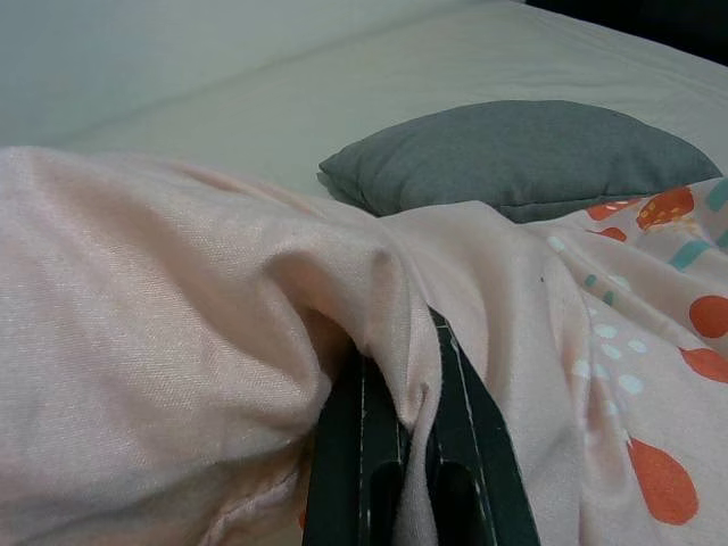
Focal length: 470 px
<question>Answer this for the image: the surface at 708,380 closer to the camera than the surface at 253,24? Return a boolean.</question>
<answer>true</answer>
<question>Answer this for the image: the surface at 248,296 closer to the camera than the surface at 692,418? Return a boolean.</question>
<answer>true</answer>
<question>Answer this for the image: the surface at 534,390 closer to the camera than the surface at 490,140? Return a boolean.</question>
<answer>true</answer>
